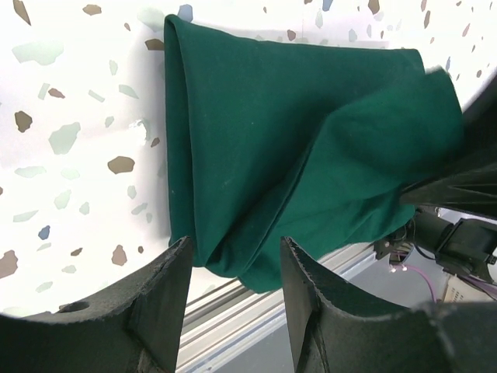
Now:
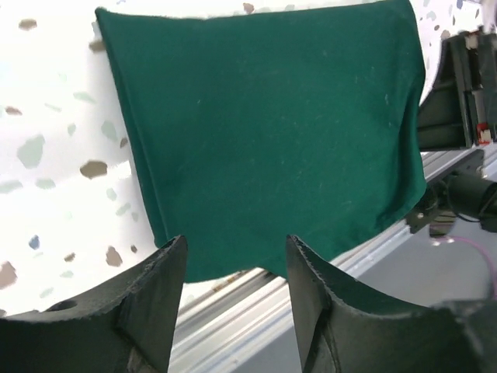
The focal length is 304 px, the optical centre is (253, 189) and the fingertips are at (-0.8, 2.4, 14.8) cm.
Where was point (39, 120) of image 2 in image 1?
[79, 107]
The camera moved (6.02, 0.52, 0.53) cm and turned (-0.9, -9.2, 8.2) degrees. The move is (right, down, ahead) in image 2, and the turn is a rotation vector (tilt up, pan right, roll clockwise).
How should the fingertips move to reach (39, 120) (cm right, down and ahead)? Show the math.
Same point in image 1: (79, 107)
Lens distortion: small
With the camera's turn undone = (79, 107) rotated by (0.9, 9.2, -8.2) degrees = (129, 129)
Shift in x = 129 - 39 = 90 px
Pixels from centre = 129 - 253 = -124 px
Depth = (focal length · move right - pixels from centre · move ahead) / shift = (304 · 6.02 - (-124) · 0.53) / 90 = (1830.08 - (-65.72)) / 90 = 1895.8 / 90 = 21.1 cm
Right of the camera ≈ -15.1 cm
Down from the camera ≈ -4.8 cm
From the fingertips = (right, down, depth) - fingertips = (-15.1, -4.8, 21.1) - (-0.8, 2.4, 14.8) = (-14.3, -7.2, 6.3) cm
Would the fingertips close on that exact spot? no
